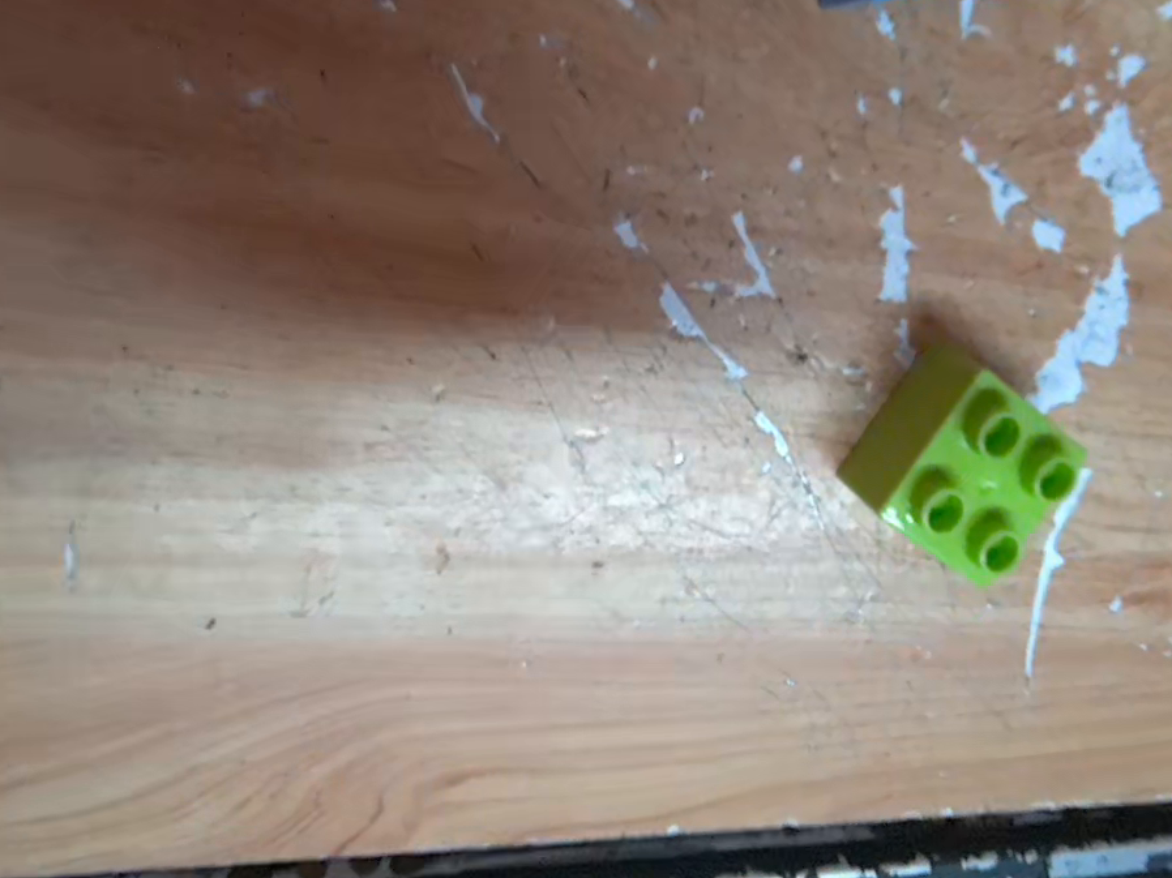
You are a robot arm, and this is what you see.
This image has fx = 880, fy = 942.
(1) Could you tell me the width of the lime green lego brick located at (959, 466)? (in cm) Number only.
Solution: 4
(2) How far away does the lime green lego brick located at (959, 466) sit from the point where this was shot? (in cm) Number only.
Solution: 16
